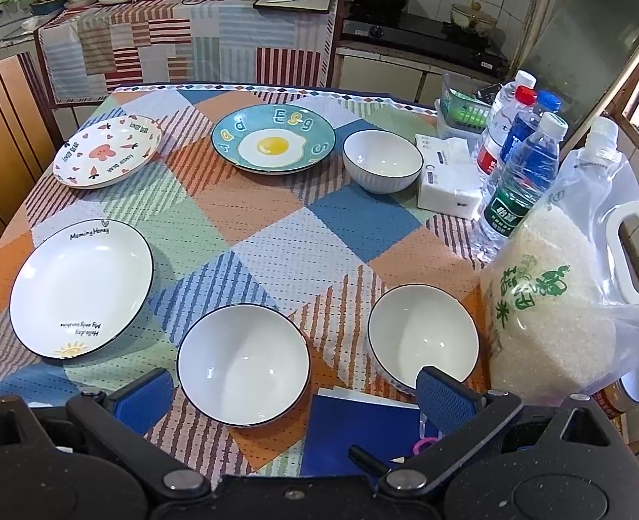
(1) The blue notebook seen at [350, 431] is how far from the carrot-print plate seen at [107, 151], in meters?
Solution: My estimate is 0.581 m.
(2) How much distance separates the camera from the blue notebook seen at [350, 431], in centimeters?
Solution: Somewhere near 34.2 cm.
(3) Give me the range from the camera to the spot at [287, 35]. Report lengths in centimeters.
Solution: About 125.1 cm.
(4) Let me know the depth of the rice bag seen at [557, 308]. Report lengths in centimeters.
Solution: About 29.3 cm.
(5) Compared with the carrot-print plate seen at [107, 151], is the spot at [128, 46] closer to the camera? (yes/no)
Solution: No
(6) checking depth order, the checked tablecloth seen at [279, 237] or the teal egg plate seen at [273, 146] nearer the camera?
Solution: Closer: the checked tablecloth
